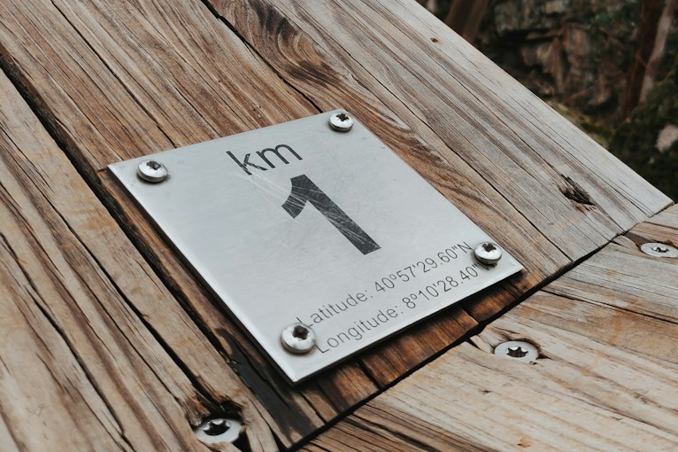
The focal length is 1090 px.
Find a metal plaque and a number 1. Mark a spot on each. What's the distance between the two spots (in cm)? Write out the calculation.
Metal plaque: pixel (314, 236), depth ≈ 32.3 cm
Number 1: pixel (327, 211), depth ≈ 33.1 cm
Gap in the image plane ≈ 0.7 cm
Depth gap = 33.1 − 32.3 = 0.8 cm
Distance = √(gap in the image plane² + depth gap²) = √(0.7² + 0.8²) = 1.1 cm
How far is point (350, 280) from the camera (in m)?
0.316
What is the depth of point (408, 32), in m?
0.404
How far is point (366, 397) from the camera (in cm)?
29.7
